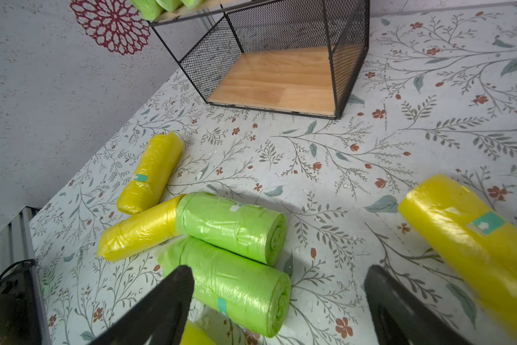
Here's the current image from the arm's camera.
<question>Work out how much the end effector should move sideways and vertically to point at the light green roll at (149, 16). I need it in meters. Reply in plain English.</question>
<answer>Before approaching the light green roll at (149, 16), the arm must first move 0.199m to the left and 0.144m up.</answer>
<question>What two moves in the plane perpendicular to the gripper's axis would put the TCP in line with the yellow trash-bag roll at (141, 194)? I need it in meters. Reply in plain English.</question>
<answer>In the gripper's own frame, pointing the fingers straight at the yellow trash-bag roll at (141, 194) calls for a shift of 0.212m to the left and 0.083m down.</answer>
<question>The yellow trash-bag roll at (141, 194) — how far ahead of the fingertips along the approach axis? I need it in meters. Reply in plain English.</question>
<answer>Moving straight along its axis, the tool tip reaches the level of the yellow trash-bag roll at (141, 194) after 0.186m.</answer>
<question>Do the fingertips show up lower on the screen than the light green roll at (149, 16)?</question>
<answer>Yes.</answer>
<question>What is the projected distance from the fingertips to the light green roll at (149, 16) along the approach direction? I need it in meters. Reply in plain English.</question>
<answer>Projected onto the approach axis, the distance from the fingertips to the light green roll at (149, 16) comes to 0.295m.</answer>
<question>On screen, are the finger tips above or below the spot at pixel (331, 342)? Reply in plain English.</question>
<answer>In the shot, the finger tips are above the spot at pixel (331, 342).</answer>
